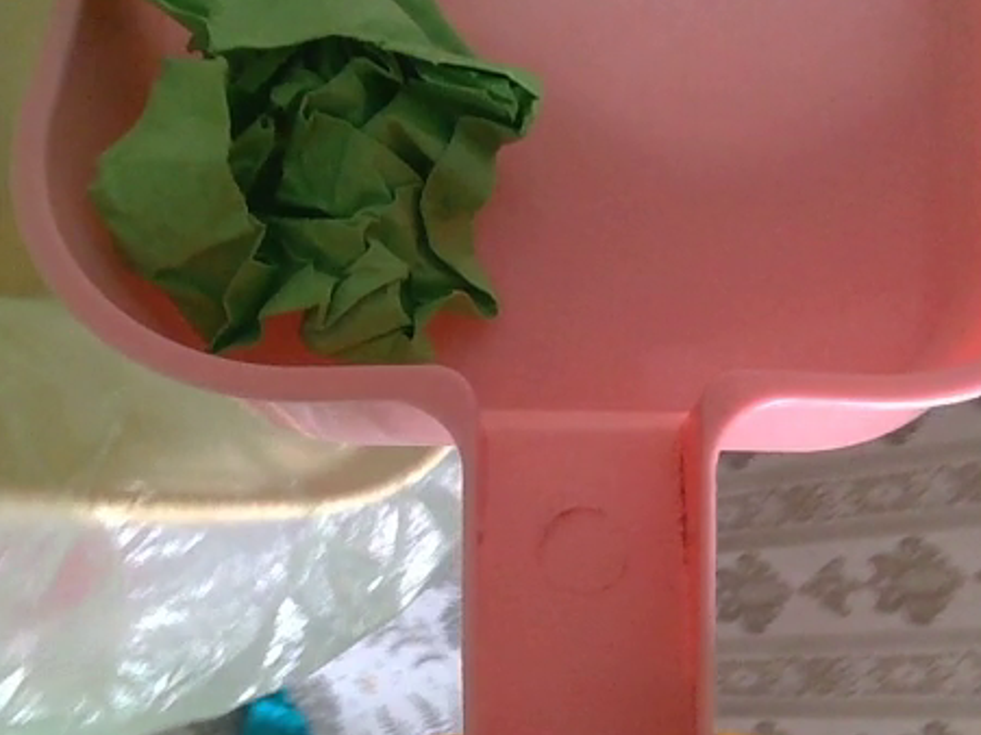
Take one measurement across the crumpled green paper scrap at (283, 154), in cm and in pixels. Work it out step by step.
Physical size ≈ 5.2 cm
Opposite edges: (103, 154), (497, 154)
Size in pixels = 497 - 103 = 394 px
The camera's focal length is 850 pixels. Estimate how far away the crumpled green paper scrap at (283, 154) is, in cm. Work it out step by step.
Depth = focal length × physical size / size in pixels = 850 × 5.2 / 394 = 11.2 cm
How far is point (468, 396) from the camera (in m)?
0.09
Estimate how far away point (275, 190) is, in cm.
11.7
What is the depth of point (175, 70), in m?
0.11
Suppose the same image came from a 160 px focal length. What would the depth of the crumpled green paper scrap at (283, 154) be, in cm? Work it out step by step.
Depth = focal length × physical size / size in pixels = 160 × 5.2 / 394 = 2.1 cm
